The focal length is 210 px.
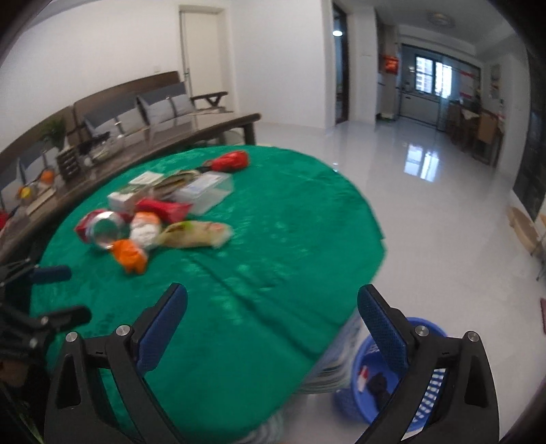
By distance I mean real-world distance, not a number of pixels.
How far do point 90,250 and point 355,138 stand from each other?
2.65 meters

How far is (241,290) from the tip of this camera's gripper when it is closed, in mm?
71

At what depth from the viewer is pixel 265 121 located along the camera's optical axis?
280.9 cm

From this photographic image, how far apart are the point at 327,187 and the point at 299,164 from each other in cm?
11.7

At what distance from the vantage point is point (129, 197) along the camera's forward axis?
0.29 metres

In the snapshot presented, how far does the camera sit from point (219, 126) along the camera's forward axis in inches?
30.88

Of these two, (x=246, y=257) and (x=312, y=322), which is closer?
(x=312, y=322)

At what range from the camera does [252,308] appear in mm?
174

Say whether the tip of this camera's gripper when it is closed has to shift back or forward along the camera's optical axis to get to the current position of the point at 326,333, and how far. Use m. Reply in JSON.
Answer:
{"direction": "forward", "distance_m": 0.021}

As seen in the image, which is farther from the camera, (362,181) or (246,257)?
(362,181)

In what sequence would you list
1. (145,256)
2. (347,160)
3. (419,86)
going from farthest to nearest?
1. (419,86)
2. (347,160)
3. (145,256)

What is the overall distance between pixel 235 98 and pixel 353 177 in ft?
7.99

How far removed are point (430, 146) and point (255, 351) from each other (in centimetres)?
344.3

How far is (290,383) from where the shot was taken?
123 mm

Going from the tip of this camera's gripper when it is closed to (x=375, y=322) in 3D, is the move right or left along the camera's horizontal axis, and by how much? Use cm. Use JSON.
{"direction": "right", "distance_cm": 4.6}

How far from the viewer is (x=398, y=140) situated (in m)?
2.32

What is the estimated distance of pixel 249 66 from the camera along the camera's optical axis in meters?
2.36

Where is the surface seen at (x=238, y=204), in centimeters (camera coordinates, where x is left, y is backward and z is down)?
(5.0, -32.5, -3.4)

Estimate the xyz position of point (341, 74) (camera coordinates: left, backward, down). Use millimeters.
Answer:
(-1197, -2740, -2546)

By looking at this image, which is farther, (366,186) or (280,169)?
(366,186)

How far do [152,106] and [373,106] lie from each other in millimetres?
3351

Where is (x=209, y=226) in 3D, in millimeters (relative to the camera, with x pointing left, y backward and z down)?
(69, -232, 1)

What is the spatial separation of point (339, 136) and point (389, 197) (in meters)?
1.45

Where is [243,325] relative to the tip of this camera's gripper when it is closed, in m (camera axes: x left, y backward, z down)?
(0.024, -0.034, 0.047)

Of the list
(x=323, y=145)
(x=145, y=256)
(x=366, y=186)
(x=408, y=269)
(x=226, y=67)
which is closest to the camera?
(x=145, y=256)

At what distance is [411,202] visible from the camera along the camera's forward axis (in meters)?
1.16

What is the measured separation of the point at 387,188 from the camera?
1299 millimetres
